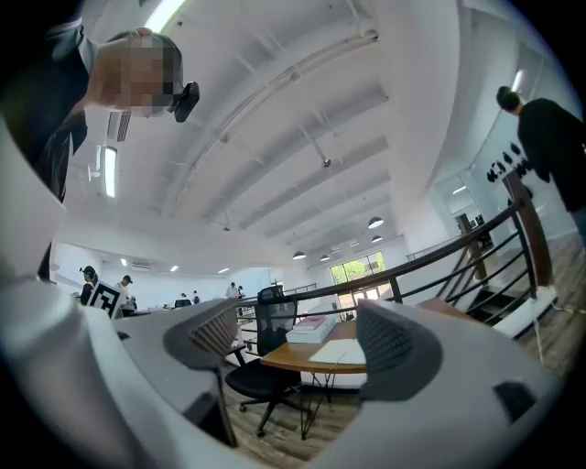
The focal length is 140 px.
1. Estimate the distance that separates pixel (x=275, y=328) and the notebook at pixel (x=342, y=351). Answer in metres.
approx. 0.831 m
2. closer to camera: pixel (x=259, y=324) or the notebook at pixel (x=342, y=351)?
the notebook at pixel (x=342, y=351)
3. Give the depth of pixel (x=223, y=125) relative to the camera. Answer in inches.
approx. 67.3 in
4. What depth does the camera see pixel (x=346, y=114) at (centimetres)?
approx. 199.1 cm
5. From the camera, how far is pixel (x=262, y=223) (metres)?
approx. 5.287 m
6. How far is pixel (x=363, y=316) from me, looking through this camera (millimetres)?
approx. 73 mm
